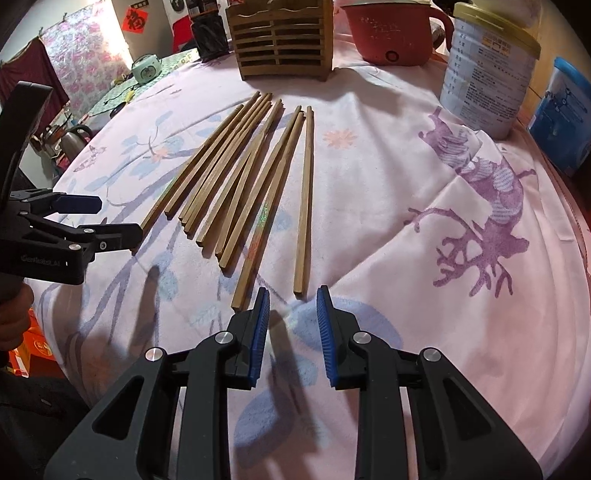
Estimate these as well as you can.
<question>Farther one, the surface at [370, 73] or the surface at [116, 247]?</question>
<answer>The surface at [370, 73].</answer>
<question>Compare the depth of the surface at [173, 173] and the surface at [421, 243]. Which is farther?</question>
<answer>The surface at [173, 173].</answer>
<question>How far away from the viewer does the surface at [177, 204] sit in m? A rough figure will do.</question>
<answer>Roughly 0.18 metres.</answer>
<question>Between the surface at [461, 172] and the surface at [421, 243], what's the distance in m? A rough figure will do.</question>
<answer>Roughly 0.11 metres.</answer>
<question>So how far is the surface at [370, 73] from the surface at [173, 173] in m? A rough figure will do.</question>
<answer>Roughly 0.33 metres.</answer>
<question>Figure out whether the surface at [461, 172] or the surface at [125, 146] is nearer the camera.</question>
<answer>The surface at [461, 172].</answer>
